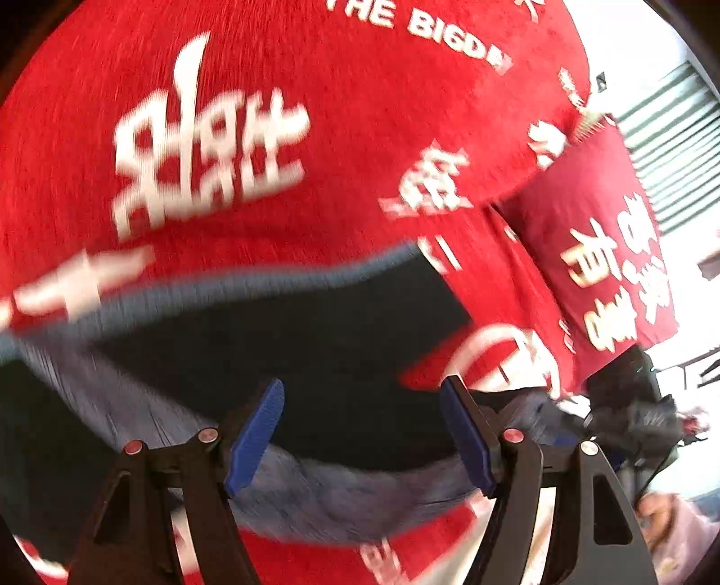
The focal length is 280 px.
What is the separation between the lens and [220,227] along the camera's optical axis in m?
0.270

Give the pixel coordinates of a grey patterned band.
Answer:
[323,495]

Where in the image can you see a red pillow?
(599,251)

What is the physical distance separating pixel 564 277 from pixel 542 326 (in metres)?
0.152

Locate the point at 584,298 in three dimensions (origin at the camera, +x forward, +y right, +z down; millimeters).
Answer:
(464, 496, -20)

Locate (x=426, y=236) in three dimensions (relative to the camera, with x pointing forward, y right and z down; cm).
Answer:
(41.3, 10.2, -10.9)

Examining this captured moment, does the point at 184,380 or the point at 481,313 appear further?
the point at 481,313

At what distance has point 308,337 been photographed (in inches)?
10.71

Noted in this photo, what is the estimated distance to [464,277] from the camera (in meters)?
0.409

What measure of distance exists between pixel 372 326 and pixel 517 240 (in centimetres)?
42.2

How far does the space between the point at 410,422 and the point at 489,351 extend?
0.173m

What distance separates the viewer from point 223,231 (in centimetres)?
27.3

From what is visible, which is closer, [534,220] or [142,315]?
[142,315]

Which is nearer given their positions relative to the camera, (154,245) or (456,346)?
(154,245)

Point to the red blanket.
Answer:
(270, 90)

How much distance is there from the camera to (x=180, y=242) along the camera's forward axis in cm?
24.1

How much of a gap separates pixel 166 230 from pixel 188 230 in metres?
0.026

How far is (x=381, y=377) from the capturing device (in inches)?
11.30

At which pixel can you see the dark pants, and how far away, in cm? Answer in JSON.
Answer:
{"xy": [314, 342], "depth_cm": 27.3}

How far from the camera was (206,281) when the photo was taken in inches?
9.45

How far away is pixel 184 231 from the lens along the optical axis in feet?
0.816
